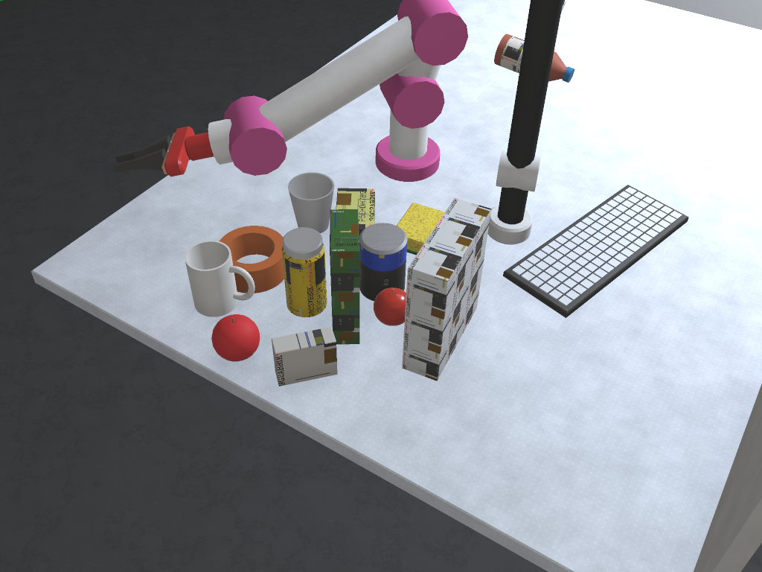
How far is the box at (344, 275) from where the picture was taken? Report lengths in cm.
109
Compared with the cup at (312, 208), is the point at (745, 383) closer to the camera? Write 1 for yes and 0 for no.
1
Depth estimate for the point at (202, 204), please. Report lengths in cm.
143
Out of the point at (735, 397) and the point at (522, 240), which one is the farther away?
point at (522, 240)
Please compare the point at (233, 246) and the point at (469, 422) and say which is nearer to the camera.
point at (469, 422)
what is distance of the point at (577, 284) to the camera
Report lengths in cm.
127
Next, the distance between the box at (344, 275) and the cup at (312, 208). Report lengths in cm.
27
